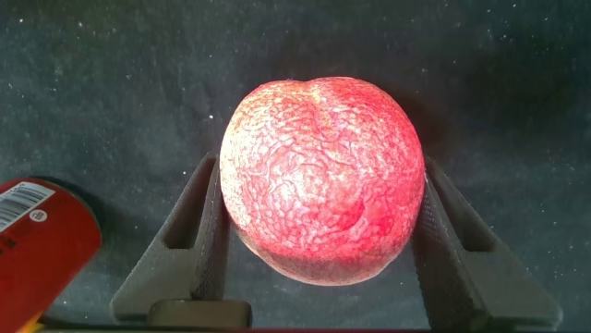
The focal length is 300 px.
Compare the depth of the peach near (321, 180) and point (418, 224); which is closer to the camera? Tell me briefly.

The peach near (321, 180), I think.

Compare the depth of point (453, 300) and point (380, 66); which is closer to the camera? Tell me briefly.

Point (453, 300), I think.

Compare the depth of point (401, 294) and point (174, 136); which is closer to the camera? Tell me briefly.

Point (174, 136), I think.

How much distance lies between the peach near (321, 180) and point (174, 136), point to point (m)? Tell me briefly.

Roughly 0.081m.

